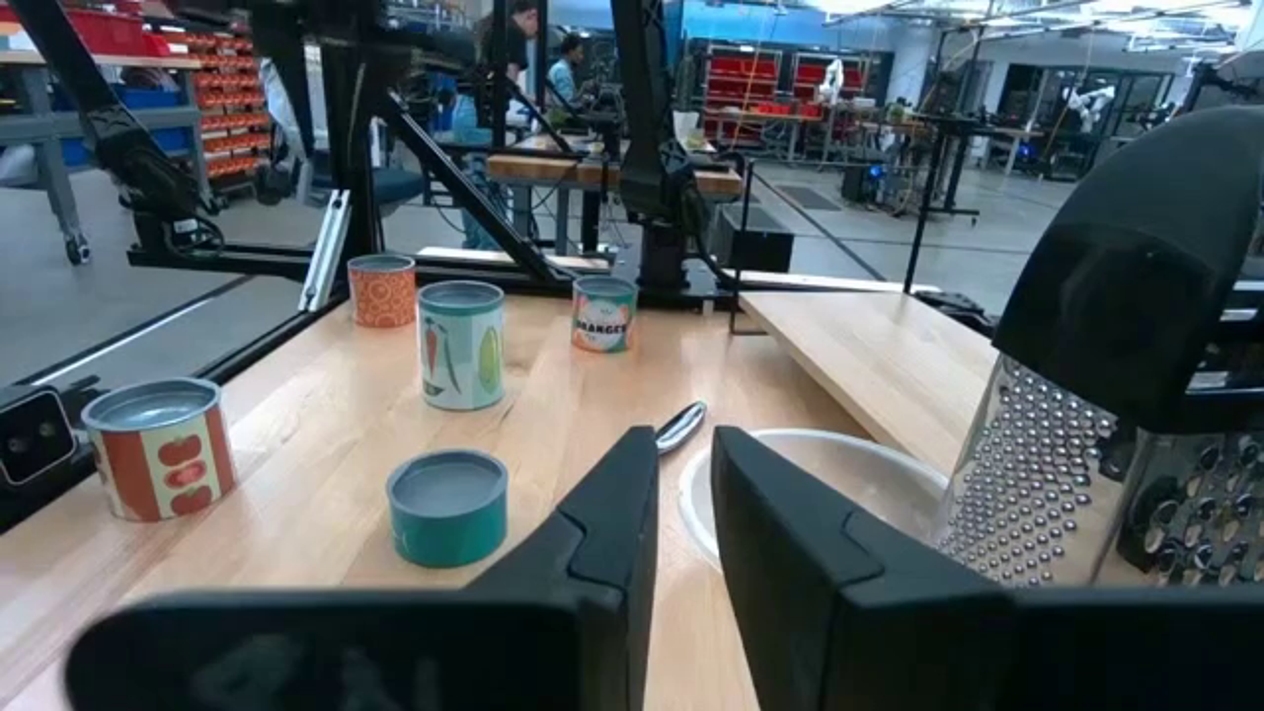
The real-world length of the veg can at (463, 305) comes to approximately 105 mm.
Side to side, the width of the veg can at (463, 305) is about 60 mm.
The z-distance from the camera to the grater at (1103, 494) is 170 mm.
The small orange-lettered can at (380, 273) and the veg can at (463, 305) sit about 207 mm from each other.
